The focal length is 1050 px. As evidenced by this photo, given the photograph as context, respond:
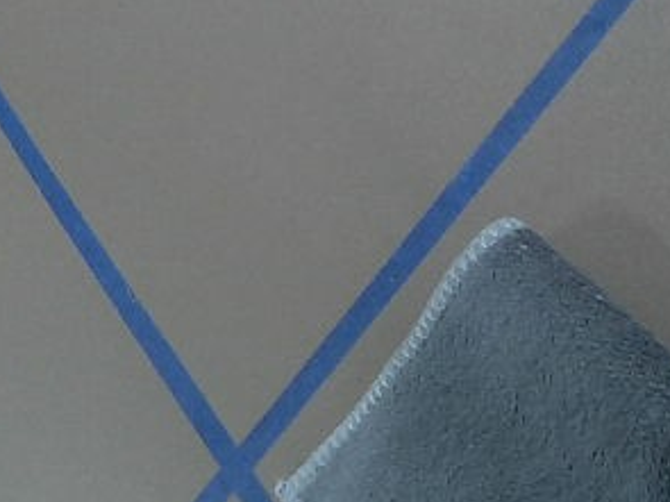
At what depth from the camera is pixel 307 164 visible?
36.3 centimetres

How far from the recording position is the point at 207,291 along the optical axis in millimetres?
382

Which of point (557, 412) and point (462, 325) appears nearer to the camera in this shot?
point (557, 412)

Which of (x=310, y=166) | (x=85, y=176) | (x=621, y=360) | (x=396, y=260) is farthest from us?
(x=85, y=176)

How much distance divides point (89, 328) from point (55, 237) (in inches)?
1.82

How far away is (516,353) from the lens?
28.9 cm

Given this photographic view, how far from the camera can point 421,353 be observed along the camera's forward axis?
1.034 ft

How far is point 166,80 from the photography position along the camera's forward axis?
41.9 centimetres

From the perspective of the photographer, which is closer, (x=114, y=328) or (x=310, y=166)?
(x=310, y=166)

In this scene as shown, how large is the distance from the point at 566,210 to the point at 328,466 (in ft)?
0.363

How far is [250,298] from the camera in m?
0.367

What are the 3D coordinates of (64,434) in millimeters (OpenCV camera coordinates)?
(-102, 70, 416)

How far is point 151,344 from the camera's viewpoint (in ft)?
1.297

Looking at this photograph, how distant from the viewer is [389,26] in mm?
352

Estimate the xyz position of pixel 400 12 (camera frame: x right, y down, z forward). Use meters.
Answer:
(0.022, -0.079, 0.350)

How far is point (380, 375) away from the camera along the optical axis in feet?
1.070

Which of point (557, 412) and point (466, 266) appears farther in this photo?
point (466, 266)

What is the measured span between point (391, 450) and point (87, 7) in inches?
9.73

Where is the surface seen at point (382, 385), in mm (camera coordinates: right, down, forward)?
(15, 41, 324)

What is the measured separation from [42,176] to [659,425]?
0.294 meters

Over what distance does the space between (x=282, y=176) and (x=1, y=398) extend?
162mm

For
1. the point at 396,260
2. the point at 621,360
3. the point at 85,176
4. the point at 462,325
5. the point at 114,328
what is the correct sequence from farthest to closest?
the point at 85,176 → the point at 114,328 → the point at 396,260 → the point at 462,325 → the point at 621,360
